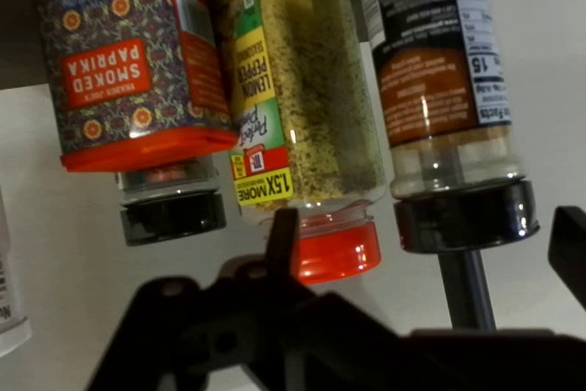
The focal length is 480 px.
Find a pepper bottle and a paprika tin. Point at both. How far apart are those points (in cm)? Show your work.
Pepper bottle: pixel (317, 103), depth ≈ 21.3 cm
Paprika tin: pixel (115, 32), depth ≈ 18.7 cm
Difference across the image ≈ 8.1 cm
Depth difference = 21.3 - 18.7 = 2.6 cm
Distance = √(difference across the image² + depth difference²) = √(8.1² + 2.6²) = 8.5 cm
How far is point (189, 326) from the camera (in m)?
0.101
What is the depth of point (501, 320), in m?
0.494
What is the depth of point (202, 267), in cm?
44.3
